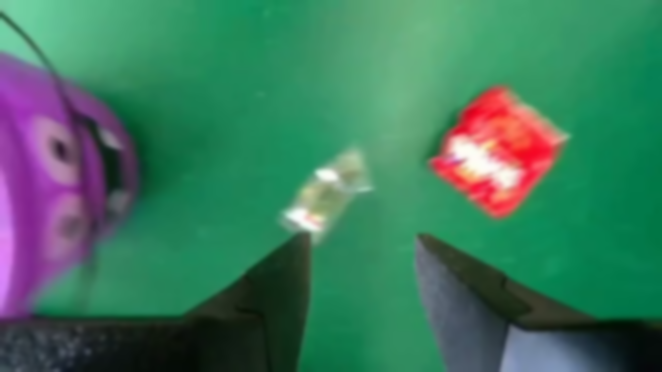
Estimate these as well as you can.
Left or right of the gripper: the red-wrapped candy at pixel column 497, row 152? The answer is right.
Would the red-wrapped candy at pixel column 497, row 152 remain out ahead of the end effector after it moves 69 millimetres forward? Yes.
